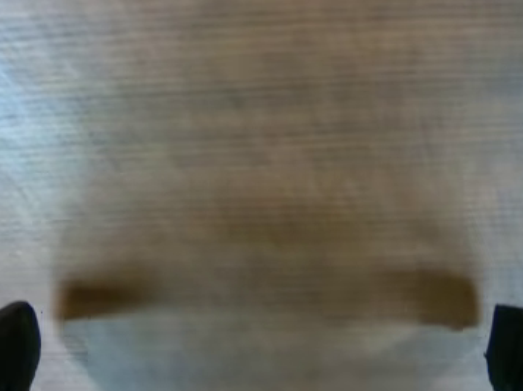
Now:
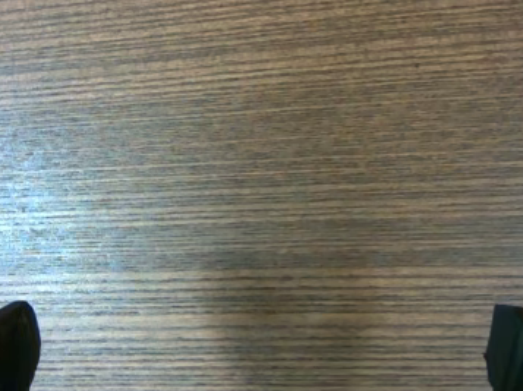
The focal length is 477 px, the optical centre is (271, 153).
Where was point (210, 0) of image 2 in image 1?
out of view
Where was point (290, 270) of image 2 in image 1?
out of view
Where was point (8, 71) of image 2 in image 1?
out of view
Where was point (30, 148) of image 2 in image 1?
out of view
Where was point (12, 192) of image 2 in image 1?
out of view
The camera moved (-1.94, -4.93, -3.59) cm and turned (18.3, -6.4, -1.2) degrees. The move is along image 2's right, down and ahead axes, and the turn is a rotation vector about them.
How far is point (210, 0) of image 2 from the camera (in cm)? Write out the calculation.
Match in image 1: out of view, so can't triangulate
Estimated depth: about 15.3 cm
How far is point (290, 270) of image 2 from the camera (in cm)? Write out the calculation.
Match in image 1: out of view, so can't triangulate
Estimated depth: about 13.8 cm
